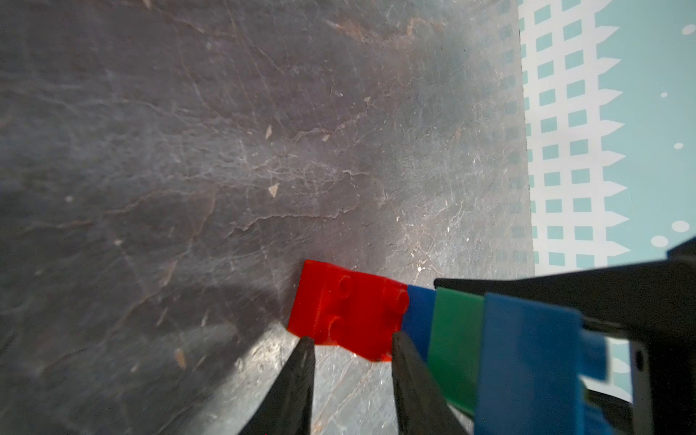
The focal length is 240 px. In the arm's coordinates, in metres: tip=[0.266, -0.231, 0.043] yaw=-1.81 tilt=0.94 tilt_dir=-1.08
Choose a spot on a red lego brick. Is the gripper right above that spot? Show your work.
Red lego brick: pixel (349, 309)
Spot straight below the gripper: (329, 340)
Error right in the image: about 0.010 m
Error up in the image: about 0.011 m
Image right, in the arm's axes = (cos(yaw), sin(yaw)) = (cos(-1.81), sin(-1.81)) = (-0.237, -0.972)
Image up, in the arm's axes = (-sin(yaw), cos(yaw)) = (0.972, -0.237)
Move = error right * image right + error up * image up = 0.010 * (-0.237, -0.972) + 0.011 * (0.972, -0.237) = (0.008, -0.012) m
New position = tip + move = (0.266, -0.231) + (0.008, -0.012) = (0.274, -0.243) m
Length of the move = sqrt(0.008^2 + (-0.012)^2) = 0.014 m
Lined up (within 0.02 m)? 0.014 < 0.02, so yes
